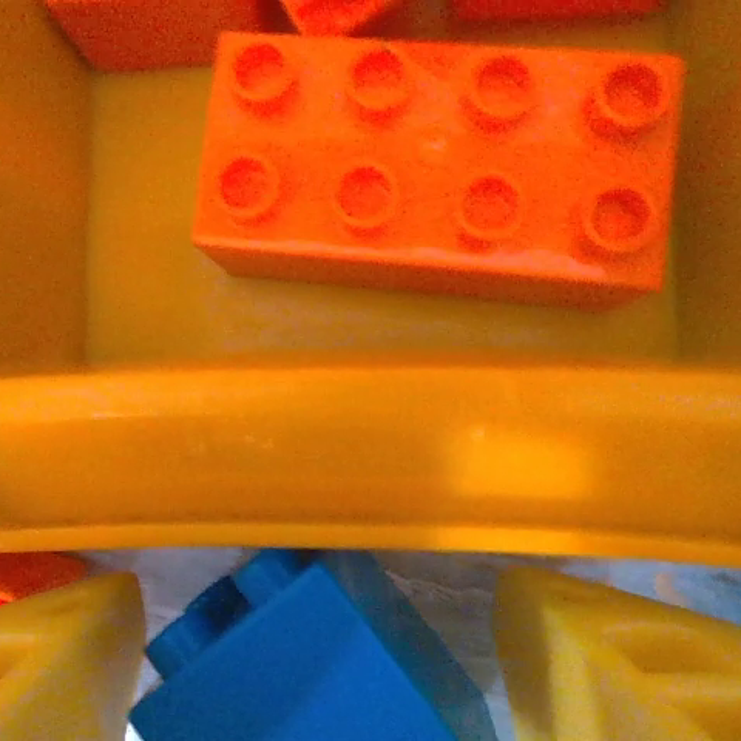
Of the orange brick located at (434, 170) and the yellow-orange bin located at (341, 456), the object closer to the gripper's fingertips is the yellow-orange bin.
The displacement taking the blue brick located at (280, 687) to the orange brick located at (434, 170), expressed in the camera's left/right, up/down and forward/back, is 2.0 centimeters right, 6.5 centimeters up and 1.1 centimeters forward.
